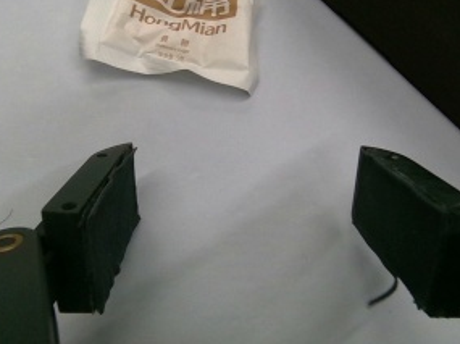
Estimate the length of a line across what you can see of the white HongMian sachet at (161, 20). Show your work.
Physical size ≈ 6.5 cm
Edges: (89, 3), (252, 42)
Apparent size = √((252 − 89)² + (42 − 3)²) = 168 px
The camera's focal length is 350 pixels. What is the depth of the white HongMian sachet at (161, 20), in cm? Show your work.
Distance from the camera = focal length × physical size ÷ apparent size = 350 × 6.5 ÷ 168 = 13.5 cm
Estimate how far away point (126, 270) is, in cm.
9.8
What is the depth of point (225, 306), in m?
0.096
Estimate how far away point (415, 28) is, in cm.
12.3
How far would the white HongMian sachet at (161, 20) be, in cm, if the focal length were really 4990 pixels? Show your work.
Distance from the camera = focal length × physical size ÷ apparent size = 4990 × 6.5 ÷ 168 = 193.1 cm
